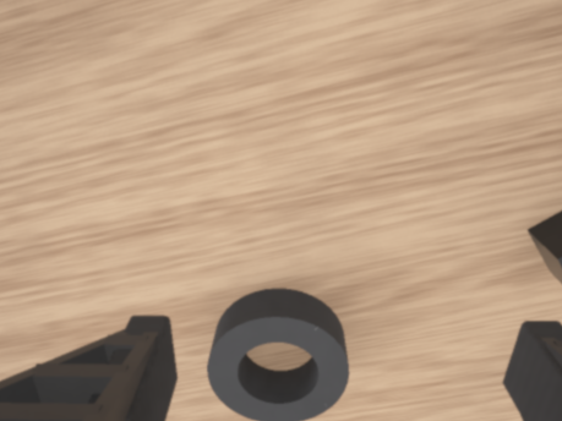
Can you see whether the spot at (315, 26) or the spot at (421, 216) is farther from the camera?
spot at (421, 216)
How far is the spot at (448, 291) located from the spot at (495, 75)? I need it in centimetres. Just the number.
8.2
Okay, the spot at (218, 331) versus the spot at (400, 6): which one's closer to the camera?
spot at (400, 6)
How far does the spot at (495, 75) lie from the point of view of this shot? I need it in centimetres. Just the number.
14.4
What distance separates the spot at (448, 291) from the camera? I need it in centimetres. Just the number.
17.7
Depth to the spot at (551, 195), please. I need it in centimetres. Just the number.
15.9
The spot at (400, 6) to the spot at (421, 216), how far? I need it in centimetres. Just the number.
7.0
